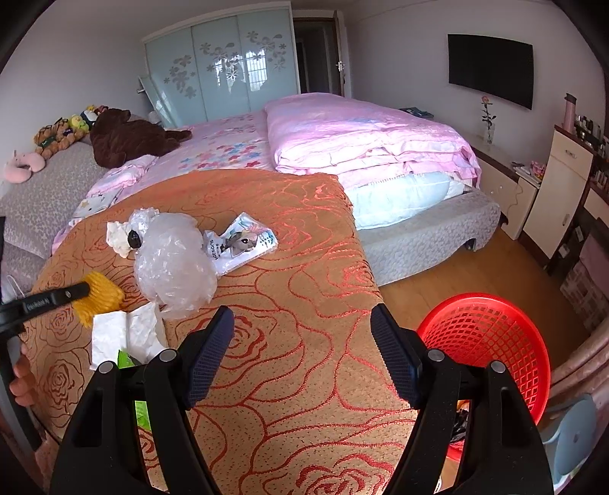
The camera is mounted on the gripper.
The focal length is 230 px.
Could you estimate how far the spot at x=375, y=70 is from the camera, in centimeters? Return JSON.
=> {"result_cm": 258}
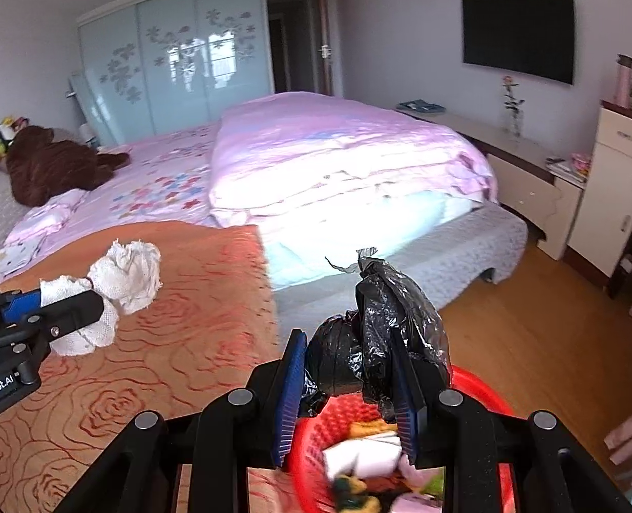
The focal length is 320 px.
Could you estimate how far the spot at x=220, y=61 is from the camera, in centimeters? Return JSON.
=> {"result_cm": 301}
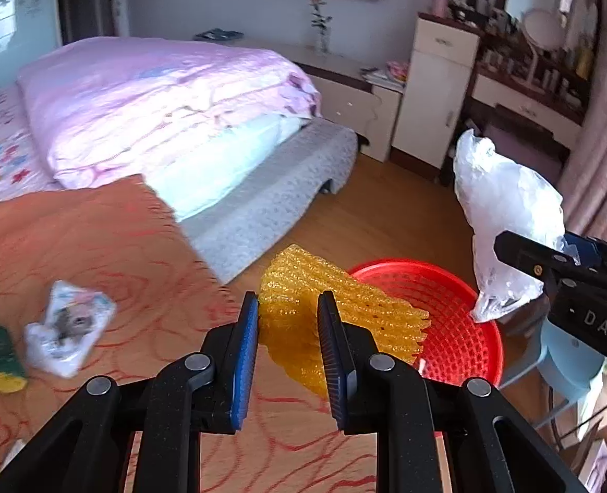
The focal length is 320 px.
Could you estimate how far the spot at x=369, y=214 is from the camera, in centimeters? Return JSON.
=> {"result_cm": 129}
